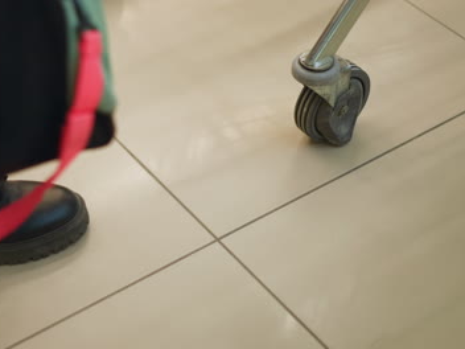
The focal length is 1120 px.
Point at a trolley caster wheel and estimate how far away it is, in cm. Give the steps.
Location: (336, 115)
Edge pixels: (304, 132), (370, 83)
Span in the image = √((370 − 304)² + (132 − 83)²) = 82 px
Actual span ≈ 11.2 cm
Depth = focal length × actual span ÷ span in the image = 1120 × 11.2 ÷ 82 = 153.0 cm
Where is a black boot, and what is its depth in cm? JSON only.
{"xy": [17, 245], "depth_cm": 139.4}
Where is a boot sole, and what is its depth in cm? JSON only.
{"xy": [16, 247], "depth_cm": 139.3}
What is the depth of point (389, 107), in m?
1.641
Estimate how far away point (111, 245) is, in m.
1.433
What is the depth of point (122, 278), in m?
1.395
